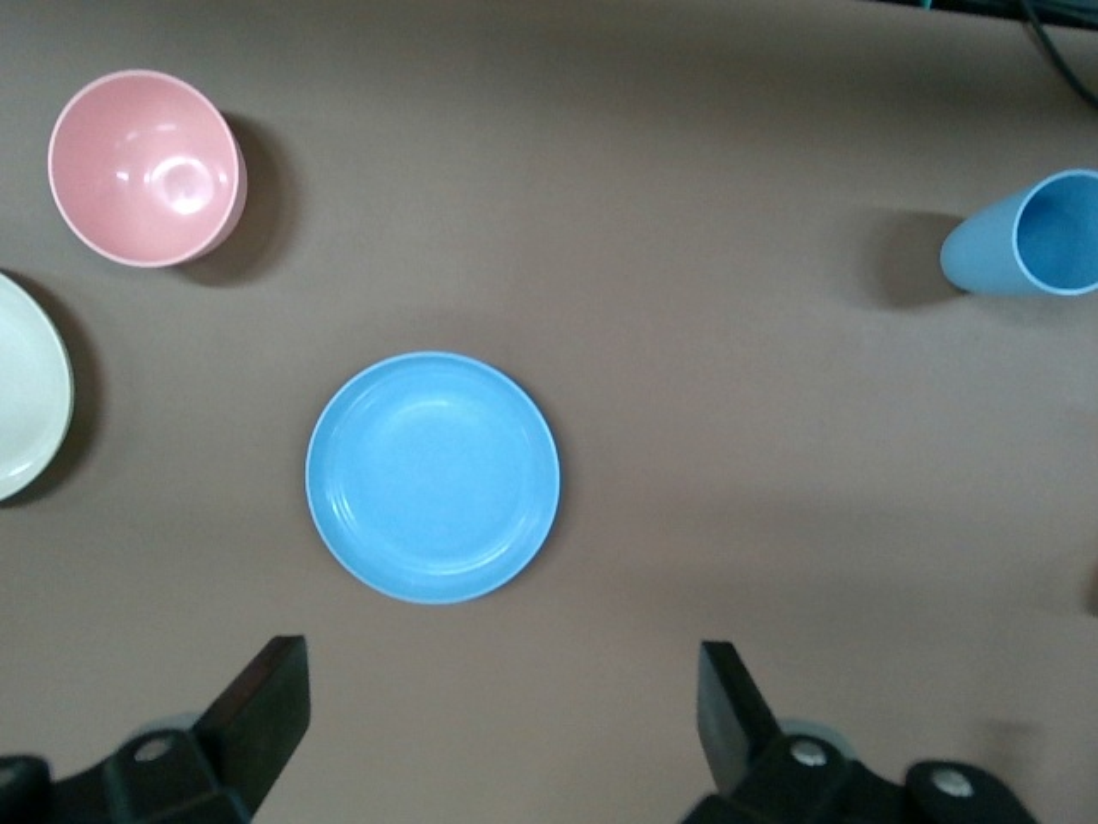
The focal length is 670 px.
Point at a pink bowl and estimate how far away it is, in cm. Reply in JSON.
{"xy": [146, 163], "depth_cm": 50.8}
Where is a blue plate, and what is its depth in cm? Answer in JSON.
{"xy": [433, 467], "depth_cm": 53.8}
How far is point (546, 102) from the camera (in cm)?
51.5
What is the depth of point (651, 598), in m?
0.550
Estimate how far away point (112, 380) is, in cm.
53.6
